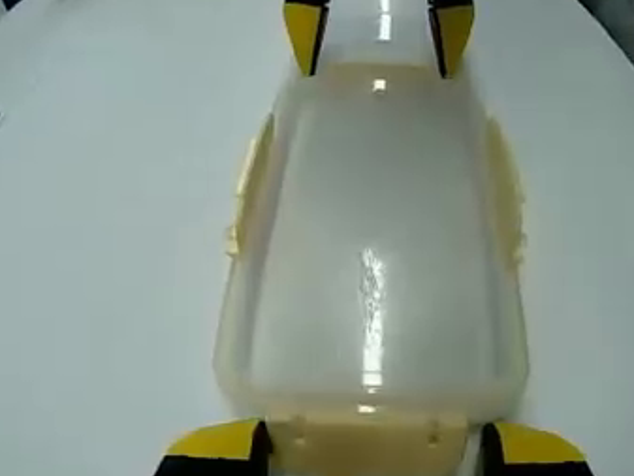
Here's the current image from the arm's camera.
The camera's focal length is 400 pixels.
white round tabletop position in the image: (46, 266)
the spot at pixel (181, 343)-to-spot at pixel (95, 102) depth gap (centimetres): 11.3
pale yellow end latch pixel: (369, 444)
